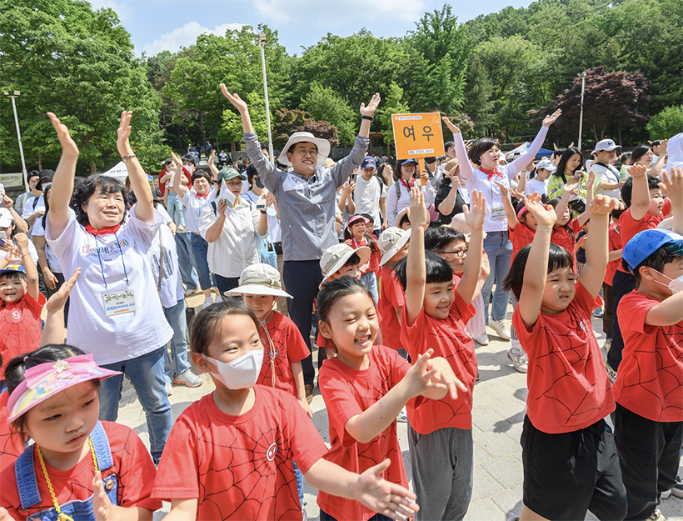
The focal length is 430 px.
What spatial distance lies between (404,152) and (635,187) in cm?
338

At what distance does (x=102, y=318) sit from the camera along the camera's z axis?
2445mm

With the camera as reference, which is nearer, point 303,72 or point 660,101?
point 660,101

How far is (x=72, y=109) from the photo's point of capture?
73.4 feet

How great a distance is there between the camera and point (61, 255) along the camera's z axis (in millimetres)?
2436

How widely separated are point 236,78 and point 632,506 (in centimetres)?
3561

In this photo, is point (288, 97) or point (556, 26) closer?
point (288, 97)

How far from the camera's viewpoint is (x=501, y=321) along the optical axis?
5105mm

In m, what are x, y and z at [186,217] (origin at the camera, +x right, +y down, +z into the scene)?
(-2.32, -0.65, 6.41)

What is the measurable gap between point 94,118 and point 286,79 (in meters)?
20.7

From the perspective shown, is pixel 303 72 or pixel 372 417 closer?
pixel 372 417

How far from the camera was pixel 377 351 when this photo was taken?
1.96 metres

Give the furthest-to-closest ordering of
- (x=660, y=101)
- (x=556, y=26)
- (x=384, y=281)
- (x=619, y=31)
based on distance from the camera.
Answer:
(x=556, y=26) → (x=619, y=31) → (x=660, y=101) → (x=384, y=281)

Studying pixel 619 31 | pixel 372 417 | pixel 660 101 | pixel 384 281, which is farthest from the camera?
pixel 619 31

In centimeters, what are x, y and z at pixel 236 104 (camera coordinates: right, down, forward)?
(-88, -131, 361)

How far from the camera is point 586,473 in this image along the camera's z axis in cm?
190

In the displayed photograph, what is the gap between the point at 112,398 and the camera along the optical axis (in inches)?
97.7

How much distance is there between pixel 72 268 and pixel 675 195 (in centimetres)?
362

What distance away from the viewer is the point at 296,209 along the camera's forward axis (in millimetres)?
3652

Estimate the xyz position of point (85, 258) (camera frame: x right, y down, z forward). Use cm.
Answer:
(-146, -1, 245)

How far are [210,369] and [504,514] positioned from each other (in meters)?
1.90

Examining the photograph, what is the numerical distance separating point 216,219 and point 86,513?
3337 mm

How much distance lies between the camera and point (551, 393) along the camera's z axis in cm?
200
